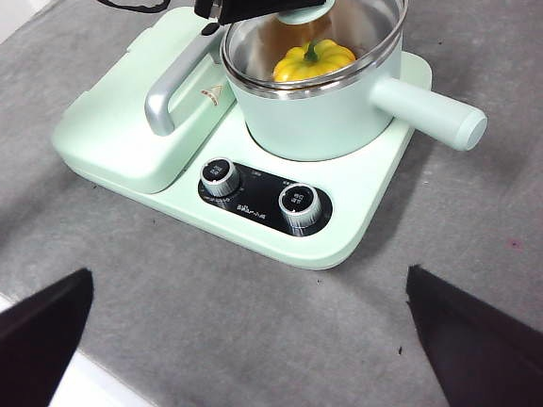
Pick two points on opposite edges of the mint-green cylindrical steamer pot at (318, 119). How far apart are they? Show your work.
Real span ≈ 14.2 cm
Opposite edges: (259, 144), (400, 56)
Span in pixels = √((400 − 259)² + (144 − 56)²) = 166 px
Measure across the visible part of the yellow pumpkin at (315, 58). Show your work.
Real span ≈ 7.1 cm
Opposite edges: (274, 70), (348, 49)
Span in pixels = √((348 − 274)² + (70 − 49)²) = 77 px
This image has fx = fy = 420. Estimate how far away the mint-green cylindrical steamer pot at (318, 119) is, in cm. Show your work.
Depth = focal length × real span / span in pixels = 420 × 14.2 / 166 = 35.9 cm
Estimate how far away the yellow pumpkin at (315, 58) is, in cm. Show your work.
Depth = focal length × real span / span in pixels = 420 × 7.1 / 77 = 38.7 cm
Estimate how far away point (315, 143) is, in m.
0.37
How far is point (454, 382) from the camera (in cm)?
9.9
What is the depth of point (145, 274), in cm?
43.3
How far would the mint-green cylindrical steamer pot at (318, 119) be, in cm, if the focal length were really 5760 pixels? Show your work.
Depth = focal length × real span / span in pixels = 5760 × 14.2 / 166 = 492.7 cm
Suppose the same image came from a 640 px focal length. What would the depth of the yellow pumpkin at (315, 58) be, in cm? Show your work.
Depth = focal length × real span / span in pixels = 640 × 7.1 / 77 = 59.0 cm
